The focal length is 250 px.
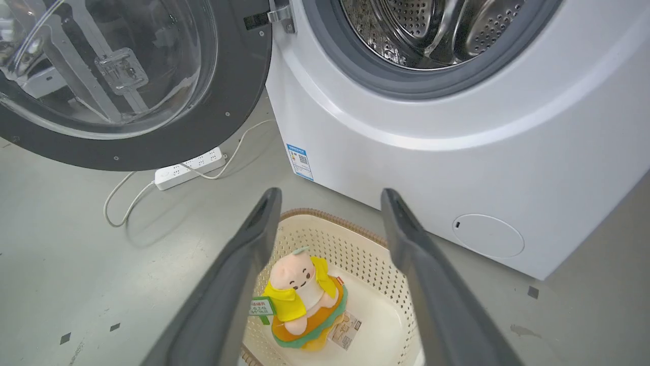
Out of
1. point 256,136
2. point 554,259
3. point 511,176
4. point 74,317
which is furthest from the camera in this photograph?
point 256,136

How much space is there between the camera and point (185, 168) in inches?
34.03

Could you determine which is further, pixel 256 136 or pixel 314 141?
pixel 256 136

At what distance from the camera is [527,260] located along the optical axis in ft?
1.36

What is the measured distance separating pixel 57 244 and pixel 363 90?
101.1cm

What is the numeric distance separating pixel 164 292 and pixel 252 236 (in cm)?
63.5

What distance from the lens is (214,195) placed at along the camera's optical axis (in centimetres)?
78.3

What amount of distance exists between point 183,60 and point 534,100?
0.49 metres

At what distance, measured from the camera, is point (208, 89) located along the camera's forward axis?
42.1 centimetres

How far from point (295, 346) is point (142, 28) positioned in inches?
21.07

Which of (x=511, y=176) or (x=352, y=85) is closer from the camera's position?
(x=511, y=176)

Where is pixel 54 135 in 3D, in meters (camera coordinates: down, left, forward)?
(-0.068, 0.416, 0.366)

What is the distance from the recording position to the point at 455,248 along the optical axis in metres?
0.53

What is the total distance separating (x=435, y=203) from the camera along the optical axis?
0.46 m

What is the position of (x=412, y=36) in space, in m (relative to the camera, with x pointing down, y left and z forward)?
(-0.383, -0.239, 0.661)

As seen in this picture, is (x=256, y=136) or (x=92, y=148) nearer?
(x=92, y=148)

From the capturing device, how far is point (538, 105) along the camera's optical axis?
0.28 m

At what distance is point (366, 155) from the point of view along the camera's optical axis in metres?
0.49

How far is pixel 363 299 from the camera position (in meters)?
0.48

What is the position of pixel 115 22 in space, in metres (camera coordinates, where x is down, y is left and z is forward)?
(-0.214, 0.284, 0.326)

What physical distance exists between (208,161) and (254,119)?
1.062 ft

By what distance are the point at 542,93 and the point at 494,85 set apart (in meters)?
0.05

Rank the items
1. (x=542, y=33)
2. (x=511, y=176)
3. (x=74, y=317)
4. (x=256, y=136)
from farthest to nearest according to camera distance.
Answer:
(x=256, y=136) → (x=74, y=317) → (x=511, y=176) → (x=542, y=33)
